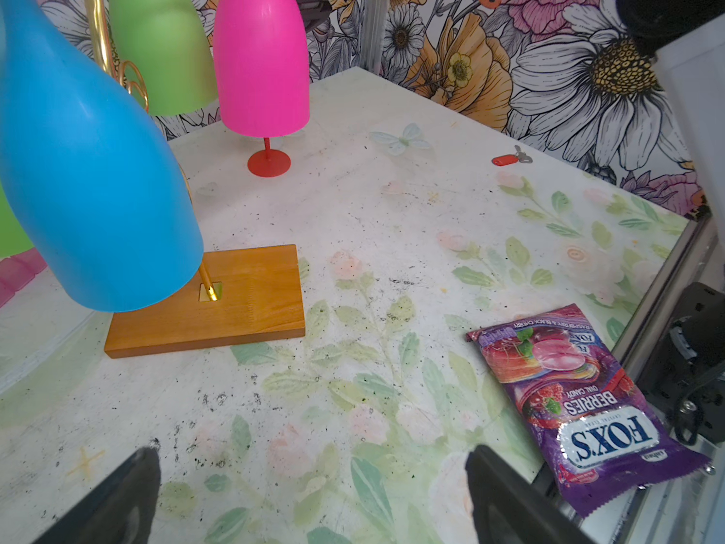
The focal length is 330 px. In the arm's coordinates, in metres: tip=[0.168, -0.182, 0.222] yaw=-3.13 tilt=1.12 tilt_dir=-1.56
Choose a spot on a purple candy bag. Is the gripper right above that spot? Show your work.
Purple candy bag: at (609, 448)
Where the gripper would land: (317, 519)
Gap right in the image ≈ 0.254 m
Gap up in the image ≈ 0.045 m
Image right, in the arm's axes = (cos(yaw), sin(yaw)) = (cos(-3.13), sin(-3.13)) = (-1.000, -0.012)
Image up, in the arm's axes = (-sin(yaw), cos(yaw)) = (0.012, -1.000)
Move = gap right × image right + gap up × image up = 0.254 × (-1.000, -0.012) + 0.045 × (0.012, -1.000) = (-0.253, -0.048) m
New position = tip + move = (0.168, -0.182) + (-0.253, -0.048) = (-0.085, -0.230) m
Distance to move = √((-0.253)² + (-0.048)²) = 0.258 m
Lined up (within 0.02 m)? 0.258 ≥ 0.02, so no
